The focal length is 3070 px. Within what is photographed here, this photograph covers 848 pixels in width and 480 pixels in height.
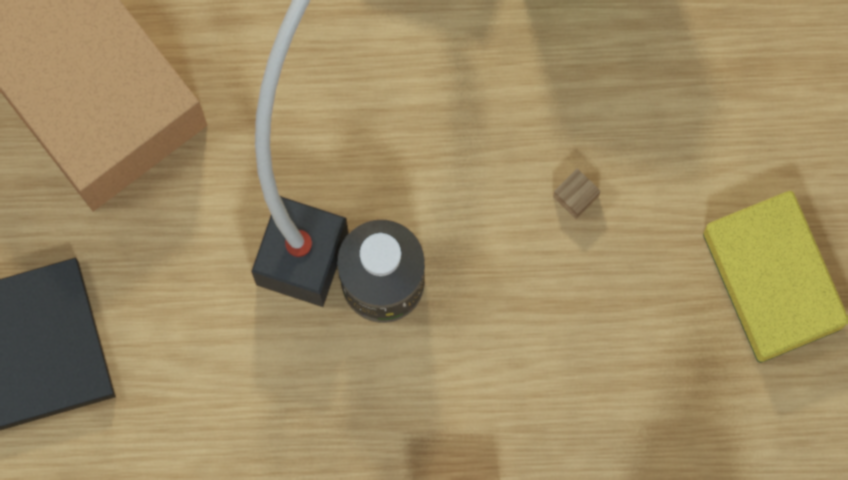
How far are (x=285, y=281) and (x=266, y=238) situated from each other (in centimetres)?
3.7

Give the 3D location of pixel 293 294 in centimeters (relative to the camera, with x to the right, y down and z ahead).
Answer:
(-10.2, 4.3, 240.8)

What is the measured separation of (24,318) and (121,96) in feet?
0.64

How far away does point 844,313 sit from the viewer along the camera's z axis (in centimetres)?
238.8

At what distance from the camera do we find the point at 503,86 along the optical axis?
2459 mm

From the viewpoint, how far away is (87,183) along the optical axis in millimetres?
2353

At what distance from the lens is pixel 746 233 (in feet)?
7.87

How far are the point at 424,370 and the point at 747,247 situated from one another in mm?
271

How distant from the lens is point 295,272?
7.736 ft

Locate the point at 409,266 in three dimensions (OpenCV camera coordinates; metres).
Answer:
(-0.011, 0.020, 2.323)

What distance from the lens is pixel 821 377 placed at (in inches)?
95.24

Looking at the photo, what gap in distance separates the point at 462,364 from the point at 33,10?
0.43 m

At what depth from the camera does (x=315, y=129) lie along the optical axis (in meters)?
2.45

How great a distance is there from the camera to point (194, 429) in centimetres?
241.3

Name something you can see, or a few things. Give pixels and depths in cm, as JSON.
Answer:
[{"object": "cube", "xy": [576, 193], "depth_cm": 241.7}, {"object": "sponge", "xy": [775, 276], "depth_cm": 239.3}]
